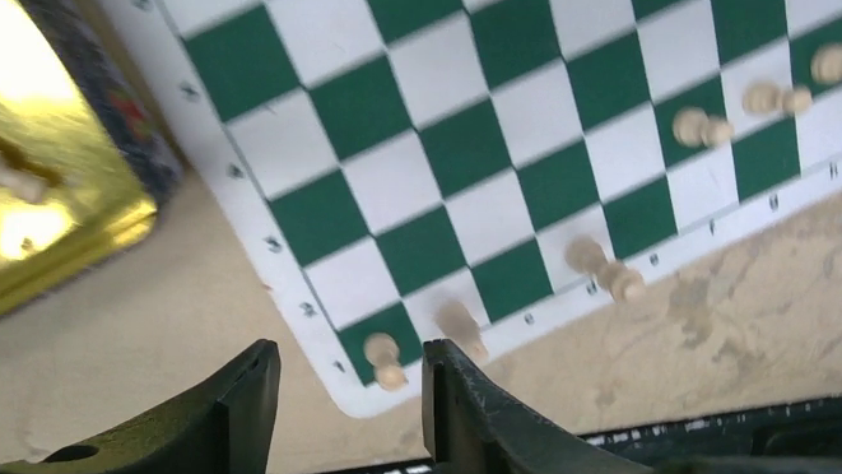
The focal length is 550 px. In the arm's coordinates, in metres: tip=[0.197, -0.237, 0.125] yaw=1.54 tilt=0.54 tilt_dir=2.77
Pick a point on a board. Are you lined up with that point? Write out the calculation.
Board: at (421, 97)
Spot straight below the gripper: (320, 235)
Gap right in the image ≈ 0.045 m
Gap up in the image ≈ 0.061 m
Image right, in the arm's axes = (cos(yaw), sin(yaw)) = (cos(1.54), sin(1.54)) = (0.031, 1.000)
Image up, in the arm's axes = (-sin(yaw), cos(yaw)) = (-1.000, 0.031)
Move = gap right * image right + gap up * image up = 0.045 * (0.031, 1.000) + 0.061 * (-1.000, 0.031) = (-0.060, 0.047) m
Target = tip + move = (0.197, -0.237) + (-0.060, 0.047) = (0.137, -0.190) m
Distance to move = sqrt((-0.060)^2 + 0.047^2) = 0.076 m
Lined up (within 0.02 m)? 0.076 >= 0.02, so no
